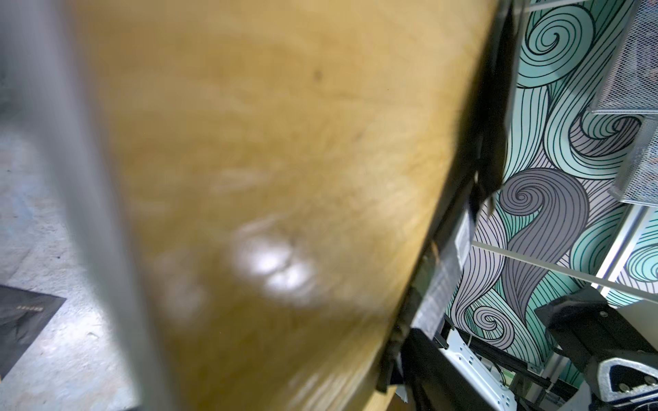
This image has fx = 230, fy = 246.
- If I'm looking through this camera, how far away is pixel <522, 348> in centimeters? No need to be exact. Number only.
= 71
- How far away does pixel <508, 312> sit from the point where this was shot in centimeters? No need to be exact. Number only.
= 71
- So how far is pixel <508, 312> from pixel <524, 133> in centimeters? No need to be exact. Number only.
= 50
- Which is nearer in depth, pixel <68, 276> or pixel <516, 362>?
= pixel <68, 276>
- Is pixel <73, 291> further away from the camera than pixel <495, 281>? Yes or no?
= no
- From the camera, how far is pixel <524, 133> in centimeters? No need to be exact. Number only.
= 57
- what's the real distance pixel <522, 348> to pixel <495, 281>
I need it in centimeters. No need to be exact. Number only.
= 22
